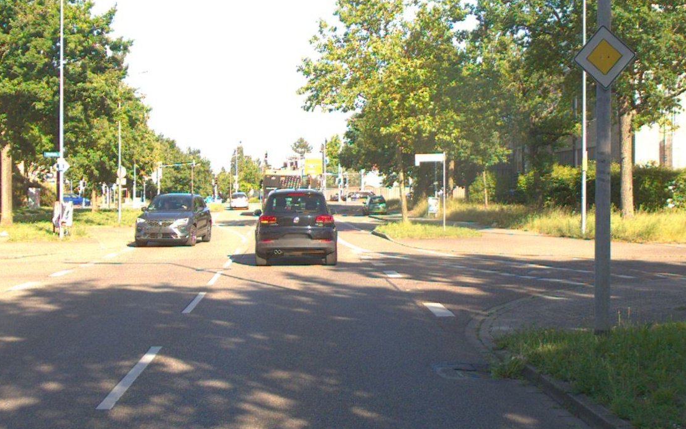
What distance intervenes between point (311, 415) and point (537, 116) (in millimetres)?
43016

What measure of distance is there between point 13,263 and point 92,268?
3.37 m

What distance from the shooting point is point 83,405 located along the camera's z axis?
755 cm

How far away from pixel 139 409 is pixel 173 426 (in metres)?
0.59

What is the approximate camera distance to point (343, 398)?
7.91 m

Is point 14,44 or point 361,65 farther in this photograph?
point 361,65

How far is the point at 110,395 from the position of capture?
25.8 feet

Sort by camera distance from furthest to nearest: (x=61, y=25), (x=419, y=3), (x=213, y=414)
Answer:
(x=419, y=3) → (x=61, y=25) → (x=213, y=414)

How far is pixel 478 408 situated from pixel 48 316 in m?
7.86

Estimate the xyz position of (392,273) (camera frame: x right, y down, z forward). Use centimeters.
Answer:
(98, 112, 2020)

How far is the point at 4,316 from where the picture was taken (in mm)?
13506

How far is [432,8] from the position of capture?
130ft

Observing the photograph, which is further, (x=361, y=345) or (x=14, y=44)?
(x=14, y=44)

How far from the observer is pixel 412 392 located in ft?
27.1

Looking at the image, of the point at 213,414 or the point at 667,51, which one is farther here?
the point at 667,51

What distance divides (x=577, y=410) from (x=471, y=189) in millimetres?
65779

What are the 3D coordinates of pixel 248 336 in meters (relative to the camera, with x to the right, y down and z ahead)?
(-1.06, 1.30, 11.25)

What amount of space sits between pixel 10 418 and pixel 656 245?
24.5 metres

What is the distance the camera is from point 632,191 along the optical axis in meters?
43.2

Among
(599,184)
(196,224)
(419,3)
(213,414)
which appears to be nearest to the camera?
(213,414)

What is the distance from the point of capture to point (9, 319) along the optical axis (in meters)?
13.2

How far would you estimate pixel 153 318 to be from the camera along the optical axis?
42.9 ft

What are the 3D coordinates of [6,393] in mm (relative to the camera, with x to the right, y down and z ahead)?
(-2743, 1388, 8125)
